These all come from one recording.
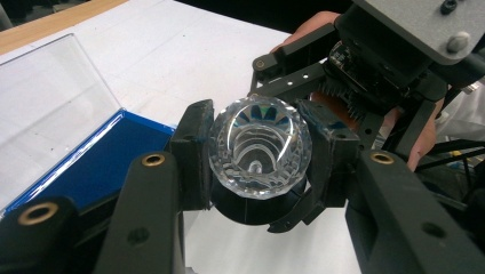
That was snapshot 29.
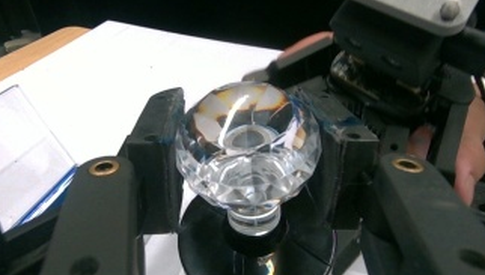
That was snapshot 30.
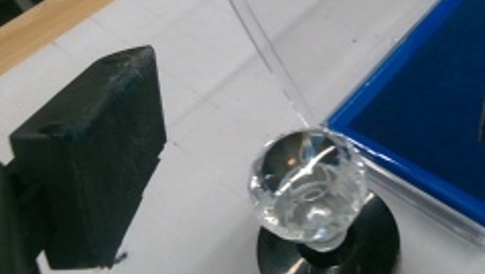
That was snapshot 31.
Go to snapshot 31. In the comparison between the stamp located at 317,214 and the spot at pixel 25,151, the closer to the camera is the spot at pixel 25,151.
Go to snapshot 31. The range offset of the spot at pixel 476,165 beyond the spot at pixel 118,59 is 2.8 in.
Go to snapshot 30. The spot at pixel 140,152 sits 3.1 in from the camera.
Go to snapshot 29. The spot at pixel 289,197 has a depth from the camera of 4.3 in.
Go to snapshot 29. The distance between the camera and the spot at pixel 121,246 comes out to 1.9 in.
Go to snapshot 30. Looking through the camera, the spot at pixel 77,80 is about 16.8 in away.
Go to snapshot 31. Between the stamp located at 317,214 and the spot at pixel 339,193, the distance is 0.3 in.
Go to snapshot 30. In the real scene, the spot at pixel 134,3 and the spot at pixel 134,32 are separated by 22.8 in, point to point.
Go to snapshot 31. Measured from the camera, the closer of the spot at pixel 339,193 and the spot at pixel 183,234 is the spot at pixel 339,193.
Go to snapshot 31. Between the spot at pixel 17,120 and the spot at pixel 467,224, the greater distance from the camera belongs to the spot at pixel 17,120.
